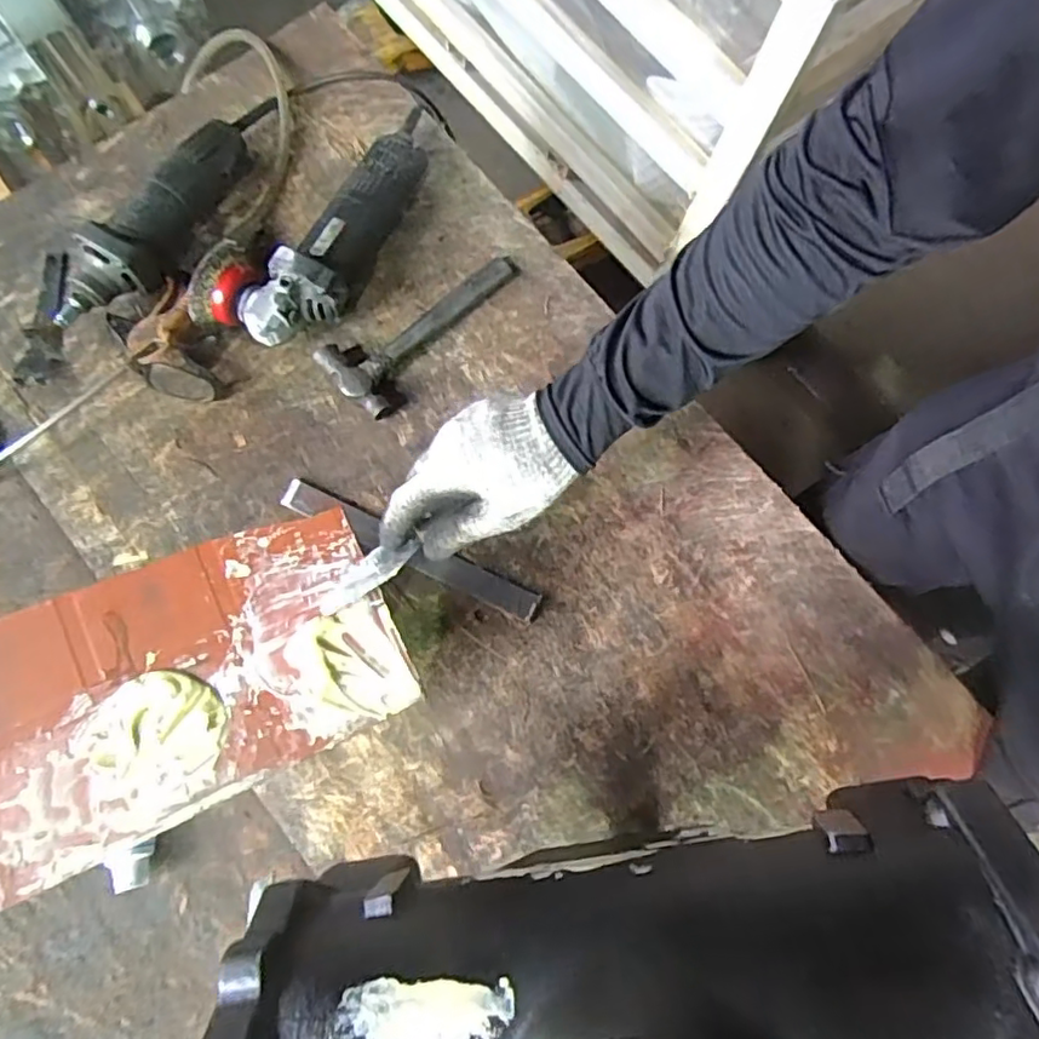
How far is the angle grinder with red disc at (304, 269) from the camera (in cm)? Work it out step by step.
Edges: (192, 321), (427, 156)
Real size ≈ 30.0 cm
Apparent size = √((427 - 192)² + (321 - 156)²) = 287 px
Focal length ≈ 690 px
Distance from the camera = focal length · real size / apparent size = 690 · 30.0 / 287 = 72.1 cm
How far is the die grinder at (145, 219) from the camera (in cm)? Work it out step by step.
Edges: (52, 318), (249, 152)
Real size ≈ 27.4 cm
Apparent size = √((249 - 52)² + (318 - 152)²) = 258 px
Distance from the camera = focal length · real size / apparent size = 690 · 27.4 / 258 = 73.3 cm
